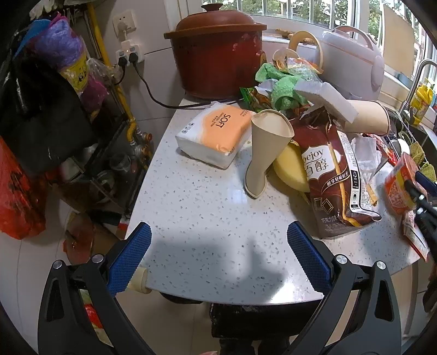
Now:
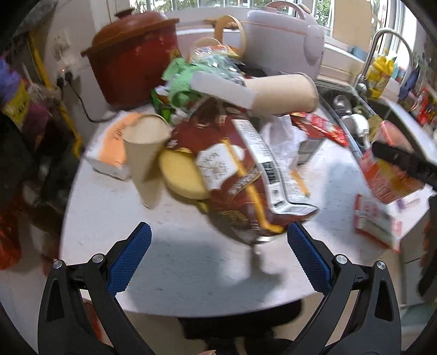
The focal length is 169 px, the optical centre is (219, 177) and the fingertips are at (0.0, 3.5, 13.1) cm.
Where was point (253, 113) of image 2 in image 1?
[346, 128]
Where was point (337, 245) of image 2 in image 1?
[390, 247]
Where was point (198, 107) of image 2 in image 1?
[311, 112]
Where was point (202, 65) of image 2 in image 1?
[298, 76]
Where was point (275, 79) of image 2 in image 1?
[363, 103]
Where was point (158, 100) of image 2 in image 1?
[253, 98]
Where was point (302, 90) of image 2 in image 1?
[380, 117]
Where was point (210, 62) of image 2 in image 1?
[306, 74]
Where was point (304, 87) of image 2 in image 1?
[381, 115]
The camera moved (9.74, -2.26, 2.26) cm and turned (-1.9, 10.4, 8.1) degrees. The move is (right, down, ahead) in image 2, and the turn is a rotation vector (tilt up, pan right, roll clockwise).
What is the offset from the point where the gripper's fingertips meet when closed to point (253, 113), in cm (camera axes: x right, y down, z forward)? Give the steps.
Same point in image 1: (346, 128)
Lens distortion: too large to triangulate
Depth by eye ~ 19.8 cm
Right of the camera ~ 4.2 cm
Down from the camera ~ -8.1 cm
From the fingertips = (right, down, depth) - fingertips = (4.2, -8.1, 19.8) - (0.0, 3.5, 13.1) = (4.2, -11.6, 6.7) cm
Between the fingers? no
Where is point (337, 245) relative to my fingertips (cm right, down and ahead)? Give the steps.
Same point in image 1: (390, 247)
Lens distortion: too large to triangulate
Depth by eye ~ 16.6 cm
Right of the camera ~ 15.3 cm
Down from the camera ~ 8.9 cm
From the fingertips = (right, down, depth) - fingertips = (15.3, 8.9, 16.6) - (0.0, 3.5, 13.1) = (15.3, 5.4, 3.5) cm
Between the fingers? no
